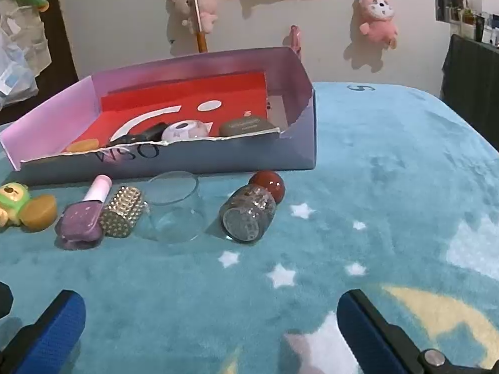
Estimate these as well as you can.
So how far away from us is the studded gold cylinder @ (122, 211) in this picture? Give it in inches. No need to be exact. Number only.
8
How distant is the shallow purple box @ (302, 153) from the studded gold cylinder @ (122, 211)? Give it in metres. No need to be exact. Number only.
0.14
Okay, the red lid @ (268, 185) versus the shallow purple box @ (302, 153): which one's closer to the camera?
red lid
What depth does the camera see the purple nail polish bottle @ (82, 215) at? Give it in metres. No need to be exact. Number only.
0.21
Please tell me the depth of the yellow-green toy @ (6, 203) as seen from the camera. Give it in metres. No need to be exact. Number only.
0.23
